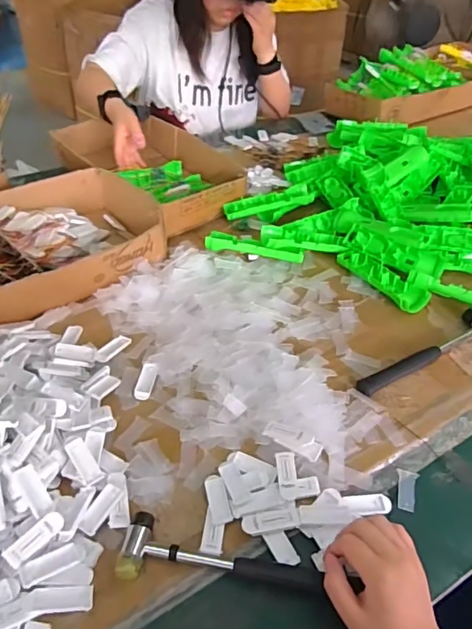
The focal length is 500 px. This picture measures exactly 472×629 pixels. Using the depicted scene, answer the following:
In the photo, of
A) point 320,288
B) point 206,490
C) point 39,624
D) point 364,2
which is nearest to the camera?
point 39,624

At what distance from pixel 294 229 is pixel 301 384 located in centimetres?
35.3

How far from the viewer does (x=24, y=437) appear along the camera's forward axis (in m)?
0.501

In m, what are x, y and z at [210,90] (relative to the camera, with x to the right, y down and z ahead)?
(-0.069, -0.592, 1.370)

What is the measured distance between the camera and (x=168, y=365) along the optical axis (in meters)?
0.650

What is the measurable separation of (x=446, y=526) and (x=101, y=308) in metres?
0.538

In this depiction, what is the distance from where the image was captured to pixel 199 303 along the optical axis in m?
0.739

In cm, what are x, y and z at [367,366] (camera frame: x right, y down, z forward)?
(17.6, 7.1, 65.9)

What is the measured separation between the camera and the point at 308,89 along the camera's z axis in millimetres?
2641

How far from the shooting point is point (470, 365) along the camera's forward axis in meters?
0.674

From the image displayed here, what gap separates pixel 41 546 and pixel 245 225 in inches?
25.65

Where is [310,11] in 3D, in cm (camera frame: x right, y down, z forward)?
(35.6, -143.3, 247.4)

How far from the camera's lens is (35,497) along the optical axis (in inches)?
18.87

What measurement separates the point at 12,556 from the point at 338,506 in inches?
12.59

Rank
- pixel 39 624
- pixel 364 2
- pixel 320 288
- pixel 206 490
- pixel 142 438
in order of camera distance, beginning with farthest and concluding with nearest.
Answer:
1. pixel 364 2
2. pixel 320 288
3. pixel 142 438
4. pixel 206 490
5. pixel 39 624

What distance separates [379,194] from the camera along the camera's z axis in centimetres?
91.7

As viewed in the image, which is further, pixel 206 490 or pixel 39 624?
pixel 206 490

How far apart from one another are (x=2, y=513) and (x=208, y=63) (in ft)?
4.006

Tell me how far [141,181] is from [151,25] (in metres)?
0.468

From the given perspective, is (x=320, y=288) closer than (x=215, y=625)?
No

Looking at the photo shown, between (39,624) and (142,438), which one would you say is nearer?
(39,624)

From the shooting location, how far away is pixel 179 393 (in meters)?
0.619

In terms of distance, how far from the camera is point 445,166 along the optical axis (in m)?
1.011
